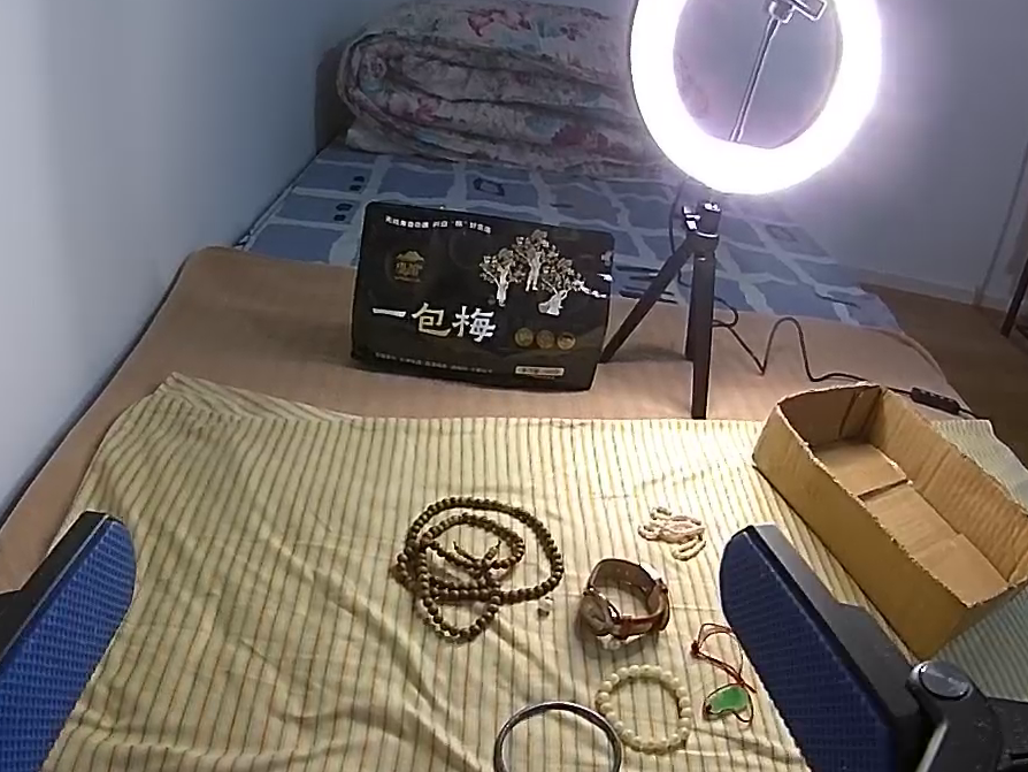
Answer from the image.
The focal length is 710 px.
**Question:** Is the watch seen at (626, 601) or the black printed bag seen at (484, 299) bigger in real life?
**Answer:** black printed bag

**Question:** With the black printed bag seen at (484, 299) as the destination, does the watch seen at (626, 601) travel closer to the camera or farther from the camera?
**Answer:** farther

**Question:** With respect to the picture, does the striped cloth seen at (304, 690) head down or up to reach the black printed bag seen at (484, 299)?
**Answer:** up

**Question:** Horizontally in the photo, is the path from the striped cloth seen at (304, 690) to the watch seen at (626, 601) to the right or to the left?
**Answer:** right

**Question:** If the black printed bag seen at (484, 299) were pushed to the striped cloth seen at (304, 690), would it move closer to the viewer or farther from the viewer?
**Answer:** closer

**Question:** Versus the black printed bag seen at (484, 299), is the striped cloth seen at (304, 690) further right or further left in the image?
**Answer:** left

